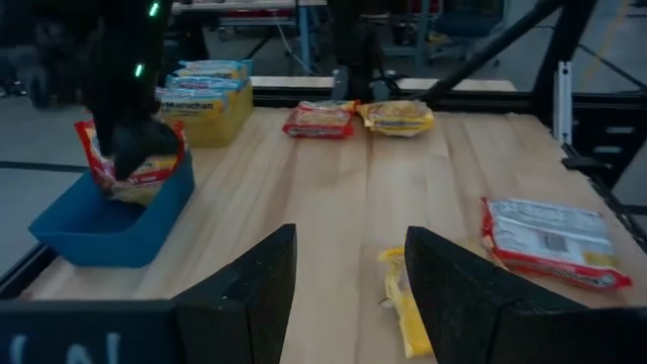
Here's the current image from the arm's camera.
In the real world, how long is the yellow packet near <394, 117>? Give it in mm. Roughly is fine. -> 126
